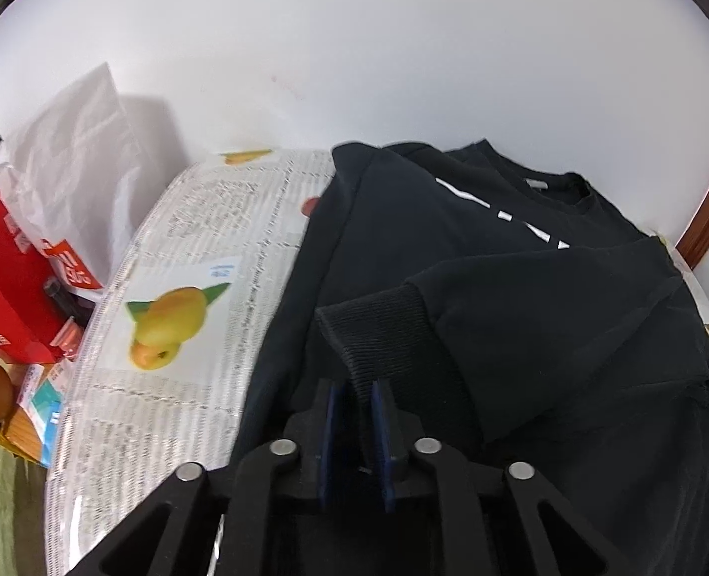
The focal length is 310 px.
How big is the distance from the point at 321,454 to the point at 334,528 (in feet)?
0.224

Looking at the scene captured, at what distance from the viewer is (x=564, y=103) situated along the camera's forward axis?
0.275 meters

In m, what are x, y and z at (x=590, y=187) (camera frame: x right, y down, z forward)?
(0.338, -0.150, 0.330)

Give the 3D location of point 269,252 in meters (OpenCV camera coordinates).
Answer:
(-0.063, -0.026, 0.221)

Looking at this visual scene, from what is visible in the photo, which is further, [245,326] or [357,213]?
[357,213]

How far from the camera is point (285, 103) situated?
0.301 meters

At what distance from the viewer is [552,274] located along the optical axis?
0.635 ft

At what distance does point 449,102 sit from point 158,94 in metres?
0.351

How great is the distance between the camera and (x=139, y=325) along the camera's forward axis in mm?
170

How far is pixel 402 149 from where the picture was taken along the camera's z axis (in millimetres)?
297

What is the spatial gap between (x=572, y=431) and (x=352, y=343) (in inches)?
5.38

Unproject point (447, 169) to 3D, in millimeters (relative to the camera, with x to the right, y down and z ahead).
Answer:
(97, -125, 296)

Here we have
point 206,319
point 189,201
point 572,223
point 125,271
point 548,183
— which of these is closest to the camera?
point 206,319

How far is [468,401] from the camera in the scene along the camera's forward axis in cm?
13.5

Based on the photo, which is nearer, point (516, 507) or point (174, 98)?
point (516, 507)

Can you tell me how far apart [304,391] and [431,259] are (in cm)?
11.3

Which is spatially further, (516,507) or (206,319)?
(206,319)

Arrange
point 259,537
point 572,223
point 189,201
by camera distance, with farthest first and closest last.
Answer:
point 572,223 > point 189,201 > point 259,537

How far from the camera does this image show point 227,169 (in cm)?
29.9

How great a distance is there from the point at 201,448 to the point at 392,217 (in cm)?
19.1

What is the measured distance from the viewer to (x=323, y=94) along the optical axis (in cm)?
29.6

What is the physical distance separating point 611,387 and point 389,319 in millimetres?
153

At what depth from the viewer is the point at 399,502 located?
0.197 feet
